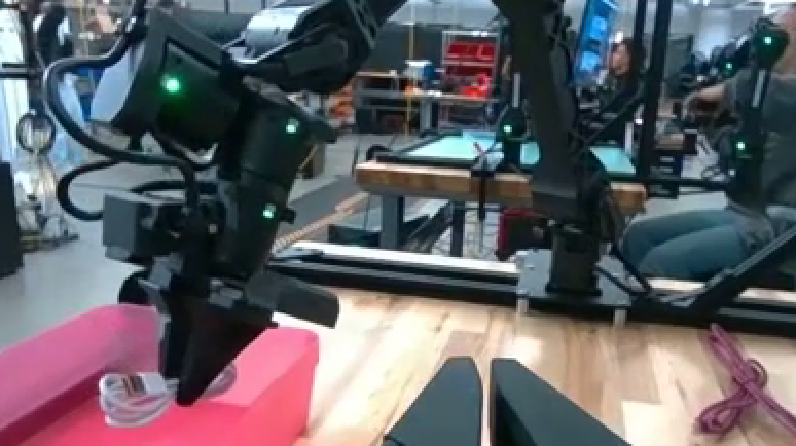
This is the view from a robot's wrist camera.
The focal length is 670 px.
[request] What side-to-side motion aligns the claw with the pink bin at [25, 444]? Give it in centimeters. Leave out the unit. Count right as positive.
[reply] -28.4
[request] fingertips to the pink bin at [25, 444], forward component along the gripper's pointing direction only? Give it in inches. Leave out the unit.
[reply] 10.8
